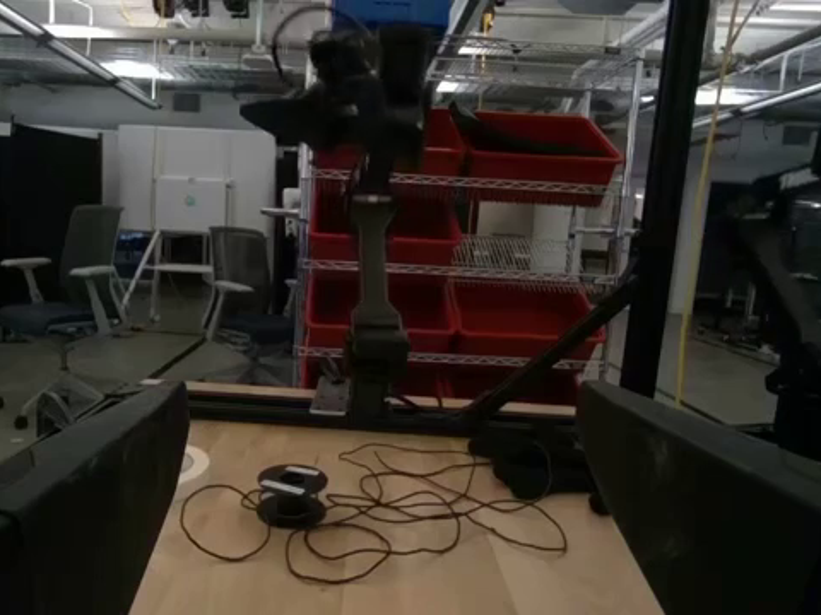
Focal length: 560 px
how far is the spool at column 291, row 509 in front of gripper along the direction its pointing
Measure in meters. A rough figure will do.
Approximately 0.32 m.
Would you say the spool at column 291, row 509 is left or right of the gripper?
Left.
Find the gripper-frame vertical offset from the pointing axis to the spool at column 291, row 509. Measure in meters. A rough figure will do.
0.29 m down.
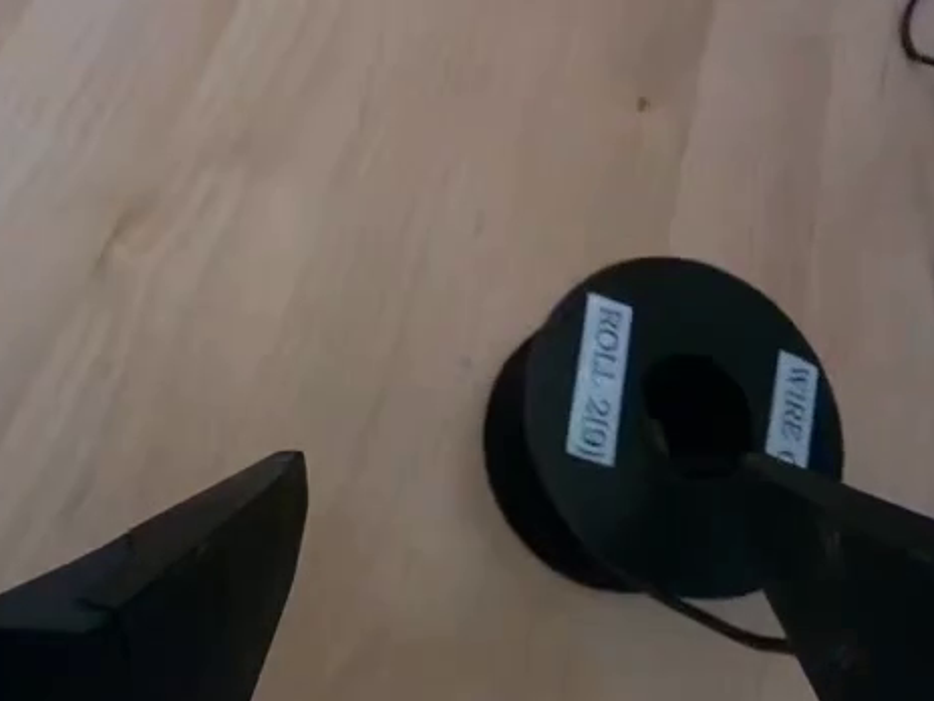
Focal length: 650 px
how far is the round spool at column 663, row 381 in front of gripper along the direction its pointing
Measure in meters. A rough figure will do.
Approximately 0.03 m.
Would you say the round spool at column 663, row 381 is left or right of the gripper?
Right.
